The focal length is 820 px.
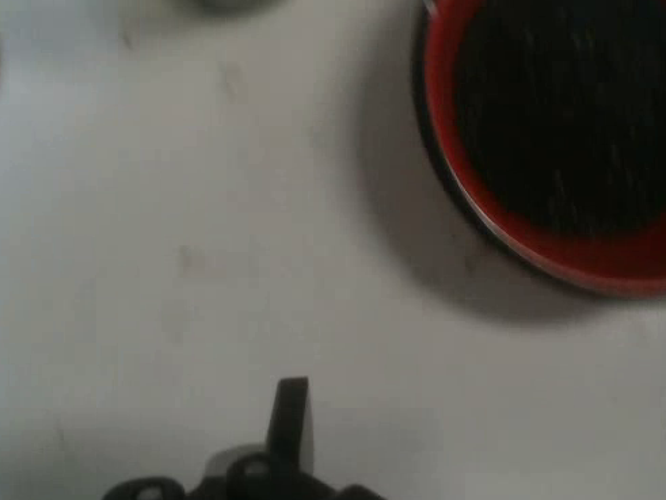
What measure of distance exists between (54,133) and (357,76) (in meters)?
0.123

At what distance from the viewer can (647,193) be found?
0.305m

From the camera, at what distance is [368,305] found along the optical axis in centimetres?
33.0

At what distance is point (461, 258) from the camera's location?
33.3cm

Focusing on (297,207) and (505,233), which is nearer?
(505,233)

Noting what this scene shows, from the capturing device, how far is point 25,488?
0.323 m

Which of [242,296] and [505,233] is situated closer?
[505,233]

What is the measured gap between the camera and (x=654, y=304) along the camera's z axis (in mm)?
336

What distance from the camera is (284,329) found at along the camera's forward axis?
32.9cm

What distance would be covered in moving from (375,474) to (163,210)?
5.32 inches

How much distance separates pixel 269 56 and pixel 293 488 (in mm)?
237

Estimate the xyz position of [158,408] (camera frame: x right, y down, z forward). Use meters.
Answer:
(-0.069, 0.063, 0.326)

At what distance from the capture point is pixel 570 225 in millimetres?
303

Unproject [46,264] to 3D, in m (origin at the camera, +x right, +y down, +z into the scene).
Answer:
(-0.112, 0.006, 0.326)

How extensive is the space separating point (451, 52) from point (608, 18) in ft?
0.201

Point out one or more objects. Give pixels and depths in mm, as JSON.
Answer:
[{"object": "bowl", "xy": [606, 271], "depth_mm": 277}]

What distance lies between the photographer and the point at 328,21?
33.6 cm

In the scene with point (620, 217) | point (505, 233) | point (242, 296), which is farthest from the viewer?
point (242, 296)
